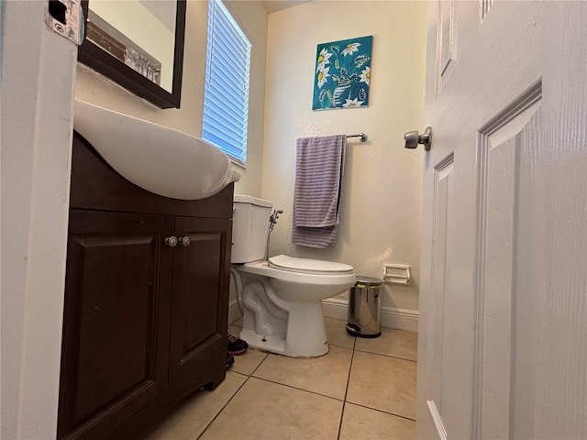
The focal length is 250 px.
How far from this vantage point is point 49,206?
0.83ft

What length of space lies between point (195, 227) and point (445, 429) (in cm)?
75

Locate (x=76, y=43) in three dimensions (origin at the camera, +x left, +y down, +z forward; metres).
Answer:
(0.23, -0.19, 0.27)

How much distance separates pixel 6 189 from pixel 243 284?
1.20m

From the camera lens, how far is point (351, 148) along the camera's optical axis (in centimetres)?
172

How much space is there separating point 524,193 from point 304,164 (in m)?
1.55

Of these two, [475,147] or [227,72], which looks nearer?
[475,147]

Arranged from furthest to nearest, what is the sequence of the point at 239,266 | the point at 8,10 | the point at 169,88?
the point at 239,266 > the point at 169,88 > the point at 8,10

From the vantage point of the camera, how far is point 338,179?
1.65 metres

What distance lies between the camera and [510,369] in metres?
0.27

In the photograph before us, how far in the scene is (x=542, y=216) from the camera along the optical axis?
0.77ft

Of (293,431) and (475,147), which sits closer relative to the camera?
(475,147)

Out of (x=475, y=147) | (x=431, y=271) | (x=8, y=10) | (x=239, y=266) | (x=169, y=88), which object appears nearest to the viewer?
(x=8, y=10)

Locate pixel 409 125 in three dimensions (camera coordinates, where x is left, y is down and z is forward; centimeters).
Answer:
(-74, -60, 161)

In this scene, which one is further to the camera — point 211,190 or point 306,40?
point 306,40

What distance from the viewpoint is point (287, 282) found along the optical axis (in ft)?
3.75

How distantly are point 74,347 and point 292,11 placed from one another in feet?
7.59

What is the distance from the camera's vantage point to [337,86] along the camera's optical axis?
174 cm

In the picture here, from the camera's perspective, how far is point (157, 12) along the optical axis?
3.30ft

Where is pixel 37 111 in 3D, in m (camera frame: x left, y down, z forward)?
(0.24, -0.10, 0.24)

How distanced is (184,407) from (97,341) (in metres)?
0.48

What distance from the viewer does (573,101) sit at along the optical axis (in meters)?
0.20

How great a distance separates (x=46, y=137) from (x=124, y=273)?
428 millimetres
